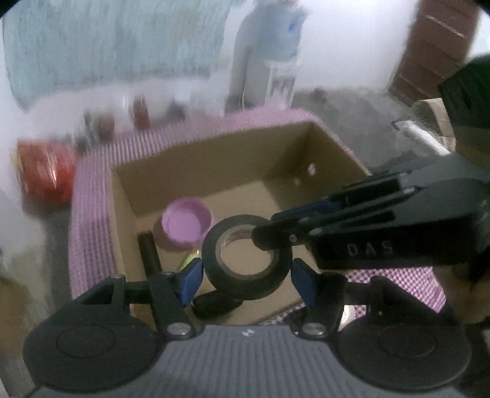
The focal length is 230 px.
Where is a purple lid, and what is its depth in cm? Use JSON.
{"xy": [186, 223], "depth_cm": 32.1}
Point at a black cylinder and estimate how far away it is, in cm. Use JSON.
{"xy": [150, 254], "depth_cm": 27.9}
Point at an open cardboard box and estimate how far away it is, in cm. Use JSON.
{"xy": [214, 159], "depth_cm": 31.9}
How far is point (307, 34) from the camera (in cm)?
134.0
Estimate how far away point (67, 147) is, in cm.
86.0
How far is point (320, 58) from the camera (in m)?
1.582
